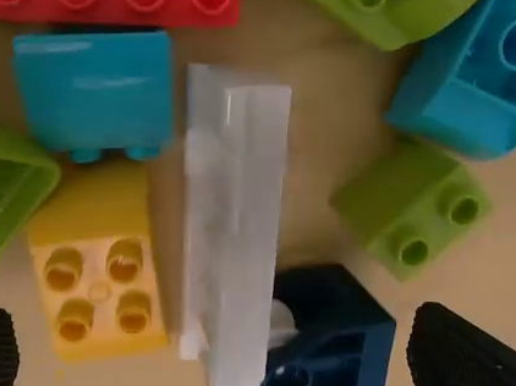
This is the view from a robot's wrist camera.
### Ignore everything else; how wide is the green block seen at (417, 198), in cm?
Approximately 3.2 cm.

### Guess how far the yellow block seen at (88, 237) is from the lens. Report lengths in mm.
Roughly 119 mm from the viewpoint.

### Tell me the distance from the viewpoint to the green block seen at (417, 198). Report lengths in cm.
12.4 cm or so.

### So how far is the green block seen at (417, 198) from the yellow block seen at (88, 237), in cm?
8.5 cm or so.

